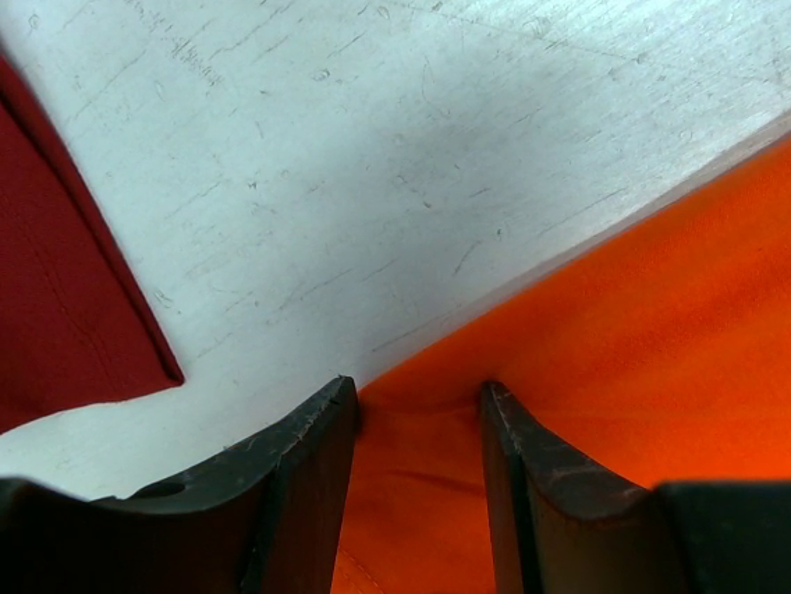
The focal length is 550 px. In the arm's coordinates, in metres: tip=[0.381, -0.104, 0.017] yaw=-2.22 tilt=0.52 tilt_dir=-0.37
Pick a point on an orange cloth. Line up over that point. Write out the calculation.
Orange cloth: at (716, 343)
Where the gripper would land: (417, 389)
Gap right in the picture ≈ 0.074 m
Gap up in the picture ≈ 0.020 m
Picture right, in the arm's axes = (cos(yaw), sin(yaw)) = (cos(-2.22), sin(-2.22)) = (-0.605, -0.797)
Picture up, in the arm's axes = (-sin(yaw), cos(yaw)) = (0.797, -0.605)
Move = gap right * picture right + gap up * picture up = 0.074 * (-0.605, -0.797) + 0.020 * (0.797, -0.605) = (-0.029, -0.071) m
Target = tip + move = (0.381, -0.104) + (-0.029, -0.071) = (0.352, -0.175) m
Length of the move = sqrt((-0.029)^2 + (-0.071)^2) = 0.077 m
Lined up before moving (within 0.02 m)? 0.077 >= 0.02, so no
